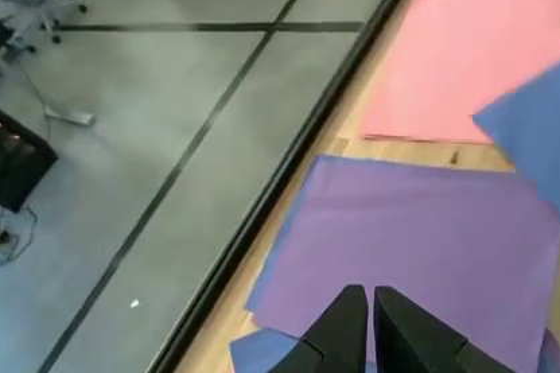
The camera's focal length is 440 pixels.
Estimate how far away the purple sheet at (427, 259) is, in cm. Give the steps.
Real size ≈ 31.1 cm
Edge pixels: (284, 234), (553, 281)
Size in the image = √((553 - 284)² + (281 - 234)²) = 273 px
Depth = focal length · real size / size in the image = 440 · 31.1 / 273 = 50.1 cm
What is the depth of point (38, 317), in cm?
231.7
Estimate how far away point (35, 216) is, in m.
2.83
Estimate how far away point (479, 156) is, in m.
0.49
